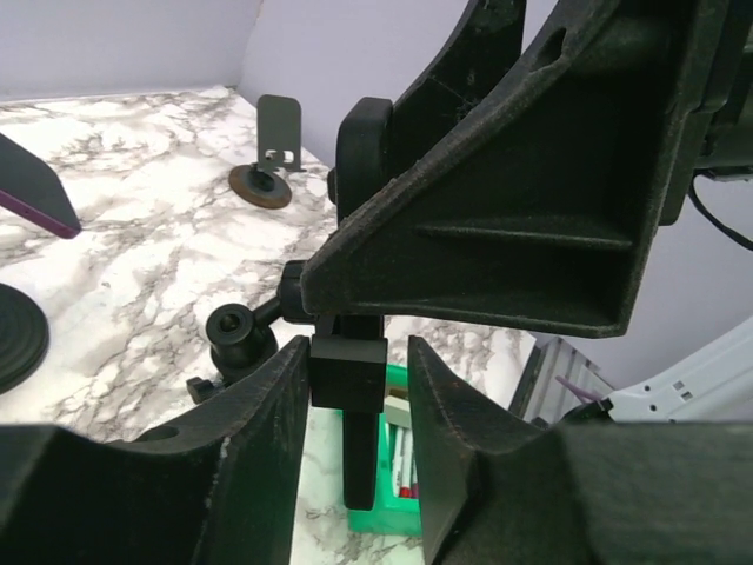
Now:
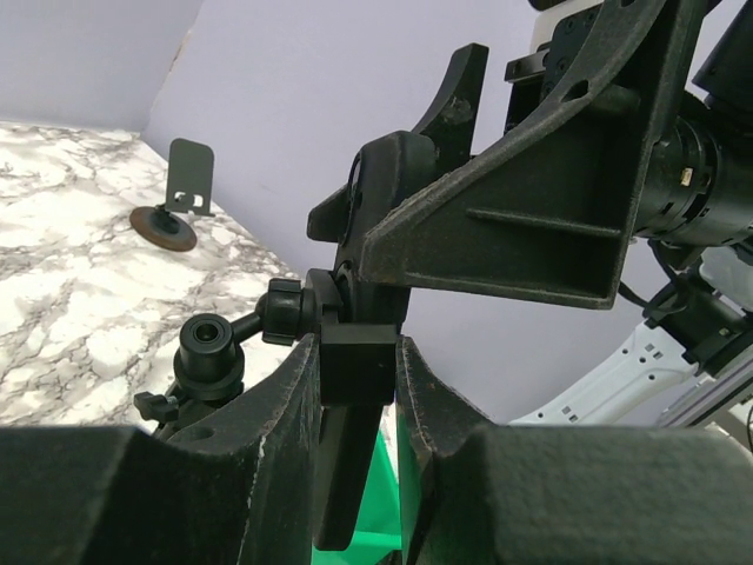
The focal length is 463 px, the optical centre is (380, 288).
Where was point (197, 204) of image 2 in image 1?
[287, 160]
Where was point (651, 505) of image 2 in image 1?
on the gripper
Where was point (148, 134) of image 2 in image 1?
[243, 87]
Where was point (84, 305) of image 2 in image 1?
[190, 272]
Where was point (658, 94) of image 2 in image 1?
moved
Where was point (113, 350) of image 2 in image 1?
hidden
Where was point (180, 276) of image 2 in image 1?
[276, 234]
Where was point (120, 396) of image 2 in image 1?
hidden
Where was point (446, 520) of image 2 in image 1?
on the gripper
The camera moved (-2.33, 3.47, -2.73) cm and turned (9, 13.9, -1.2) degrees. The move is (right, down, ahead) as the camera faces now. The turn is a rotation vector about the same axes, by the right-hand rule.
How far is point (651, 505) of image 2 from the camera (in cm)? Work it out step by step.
In image 1: it moves with the camera, so can't triangulate
Estimated depth ≈ 3.0 cm
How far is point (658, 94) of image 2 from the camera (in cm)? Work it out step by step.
In image 1: it moved, so can't triangulate
Estimated depth ≈ 13.1 cm
